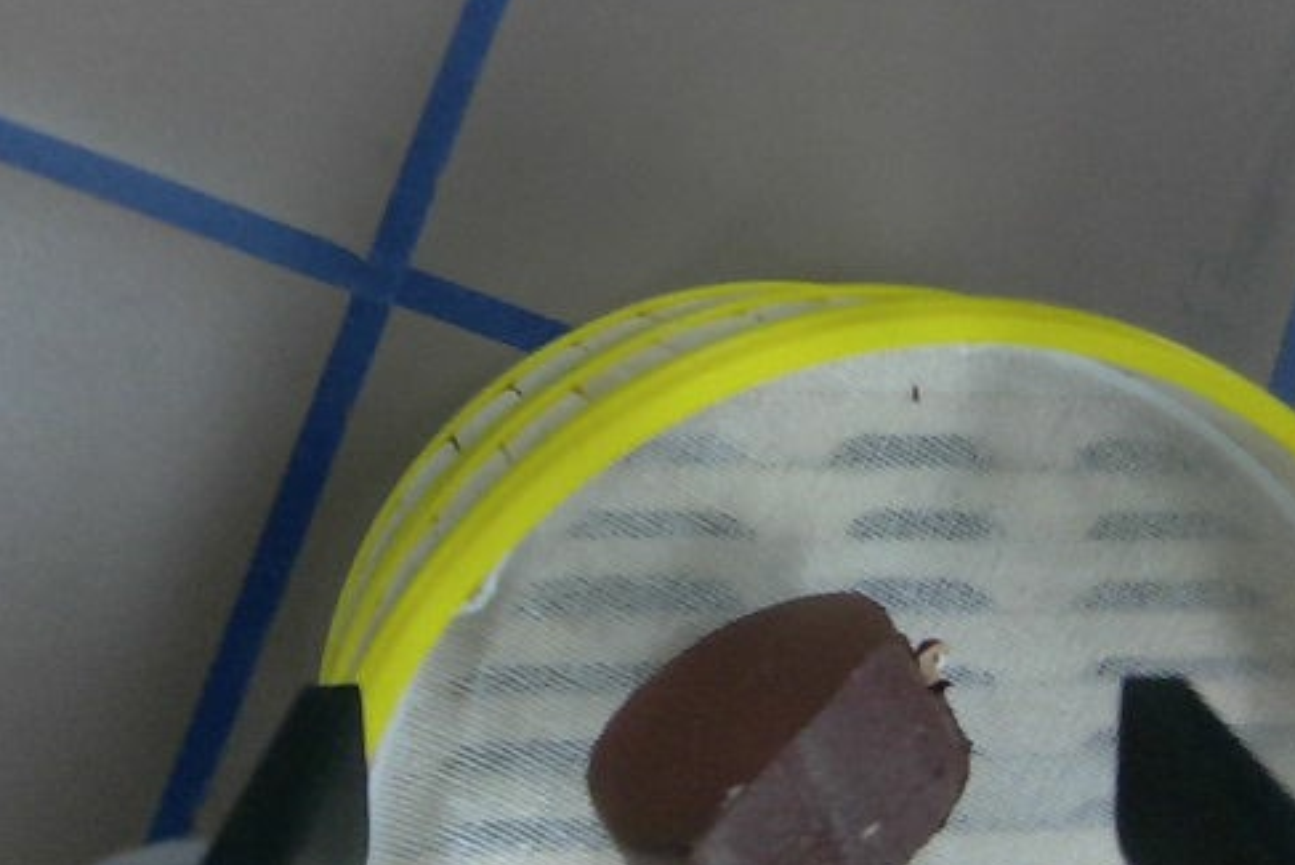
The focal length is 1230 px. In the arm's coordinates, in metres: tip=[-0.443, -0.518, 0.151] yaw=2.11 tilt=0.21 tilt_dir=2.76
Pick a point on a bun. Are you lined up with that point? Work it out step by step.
Bun: at (788, 757)
Going straight down, the gripper lands at: (642, 587)
Gap right in the image ≈ 0.017 m
Gap up in the image ≈ -0.020 m
Image right, in the arm's axes = (cos(yaw), sin(yaw)) = (cos(2.11), sin(2.11)) = (-0.513, 0.858)
Image up, in the arm's axes = (-sin(yaw), cos(yaw)) = (-0.858, -0.513)
Move = gap right * image right + gap up * image up = 0.017 * (-0.513, 0.858) + (-0.020) * (-0.858, -0.513) = (0.008, 0.025) m
New position = tip + move = (-0.443, -0.518) + (0.008, 0.025) = (-0.435, -0.493) m
Distance to move = sqrt(0.008^2 + 0.025^2) = 0.026 m
Lined up (within 0.02 m)? 0.026 >= 0.02, so no
